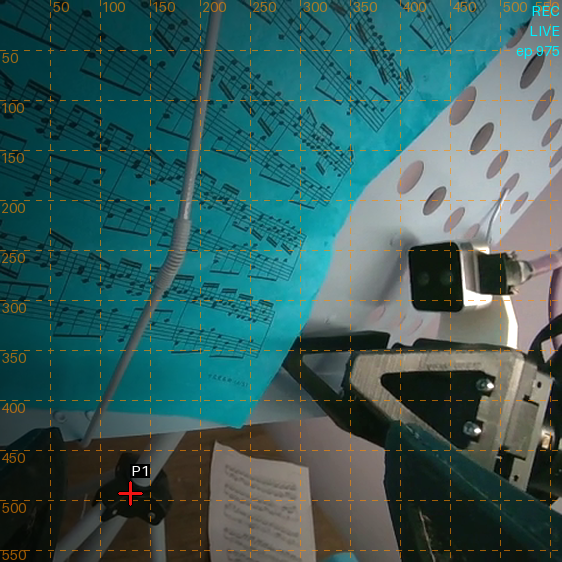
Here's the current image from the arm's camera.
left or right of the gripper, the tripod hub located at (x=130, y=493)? left
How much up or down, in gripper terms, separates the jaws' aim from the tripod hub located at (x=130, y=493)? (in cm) 22.5 down
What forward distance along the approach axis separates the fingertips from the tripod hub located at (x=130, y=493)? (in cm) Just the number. 18.2
